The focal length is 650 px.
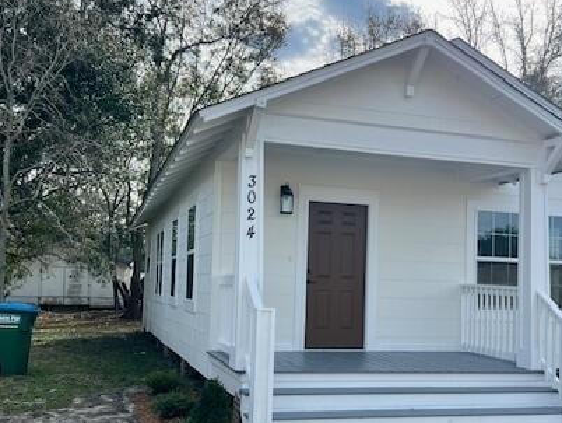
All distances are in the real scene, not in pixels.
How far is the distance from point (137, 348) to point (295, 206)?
23.1ft

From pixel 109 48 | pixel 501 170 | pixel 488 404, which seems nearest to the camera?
pixel 488 404

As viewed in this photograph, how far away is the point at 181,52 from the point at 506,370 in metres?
19.0

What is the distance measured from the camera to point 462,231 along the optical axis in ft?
28.8

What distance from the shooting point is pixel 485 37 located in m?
24.7

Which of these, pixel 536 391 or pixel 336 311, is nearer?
pixel 536 391

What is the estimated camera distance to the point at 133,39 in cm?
2095

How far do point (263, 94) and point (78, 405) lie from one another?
13.8 ft

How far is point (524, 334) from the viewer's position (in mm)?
7063

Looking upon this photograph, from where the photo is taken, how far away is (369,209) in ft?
27.9

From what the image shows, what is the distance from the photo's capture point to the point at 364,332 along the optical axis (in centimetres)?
831

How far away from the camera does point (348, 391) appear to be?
6066 mm

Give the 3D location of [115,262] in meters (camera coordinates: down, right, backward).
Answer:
(1.77, -5.66, -22.68)

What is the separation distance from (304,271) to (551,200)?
3.84 m

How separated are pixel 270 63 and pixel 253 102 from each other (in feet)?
61.0

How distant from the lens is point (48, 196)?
17.3 meters

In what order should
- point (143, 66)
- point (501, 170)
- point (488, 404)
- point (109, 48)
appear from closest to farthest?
point (488, 404), point (501, 170), point (109, 48), point (143, 66)

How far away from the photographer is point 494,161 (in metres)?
7.16

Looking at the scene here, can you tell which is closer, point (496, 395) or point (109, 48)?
point (496, 395)

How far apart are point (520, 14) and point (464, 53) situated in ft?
65.0

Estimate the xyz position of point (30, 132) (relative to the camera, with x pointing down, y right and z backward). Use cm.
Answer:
(-191, -612, -1652)

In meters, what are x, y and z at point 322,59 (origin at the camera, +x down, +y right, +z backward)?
(-5.97, 1.66, -26.03)
